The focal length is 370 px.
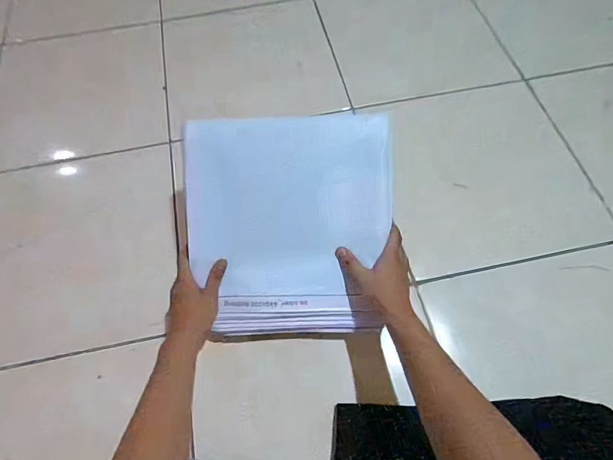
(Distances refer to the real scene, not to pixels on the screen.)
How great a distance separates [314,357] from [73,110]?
78.6 centimetres

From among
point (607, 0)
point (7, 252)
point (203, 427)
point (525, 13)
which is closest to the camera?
point (203, 427)

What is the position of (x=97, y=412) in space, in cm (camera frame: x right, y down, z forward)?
(-32.6, 28.4, 56.0)

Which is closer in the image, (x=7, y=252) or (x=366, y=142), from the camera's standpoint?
(x=366, y=142)

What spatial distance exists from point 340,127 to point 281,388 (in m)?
0.413

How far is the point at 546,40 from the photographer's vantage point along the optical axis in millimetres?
1188

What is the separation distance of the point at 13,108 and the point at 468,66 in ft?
3.833

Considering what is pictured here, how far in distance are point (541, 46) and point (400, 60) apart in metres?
0.434

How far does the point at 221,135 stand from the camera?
0.556 metres

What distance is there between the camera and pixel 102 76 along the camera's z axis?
2.788 ft

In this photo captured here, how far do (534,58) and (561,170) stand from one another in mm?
658

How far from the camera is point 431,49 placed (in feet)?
3.849

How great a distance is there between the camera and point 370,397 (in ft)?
1.948

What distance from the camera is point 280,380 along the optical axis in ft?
1.893

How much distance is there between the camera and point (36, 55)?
2.569ft

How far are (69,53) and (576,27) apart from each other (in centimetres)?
135.9

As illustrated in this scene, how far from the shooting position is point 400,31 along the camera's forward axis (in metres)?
1.229

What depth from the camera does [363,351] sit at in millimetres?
621

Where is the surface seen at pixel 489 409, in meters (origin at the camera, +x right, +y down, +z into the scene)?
(0.185, 0.182, 0.381)

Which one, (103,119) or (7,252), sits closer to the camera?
(7,252)

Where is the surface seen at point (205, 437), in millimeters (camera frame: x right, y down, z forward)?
(-147, 300, 527)

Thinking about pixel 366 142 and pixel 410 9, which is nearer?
pixel 366 142

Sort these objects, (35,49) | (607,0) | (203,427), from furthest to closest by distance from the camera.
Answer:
(607,0), (35,49), (203,427)
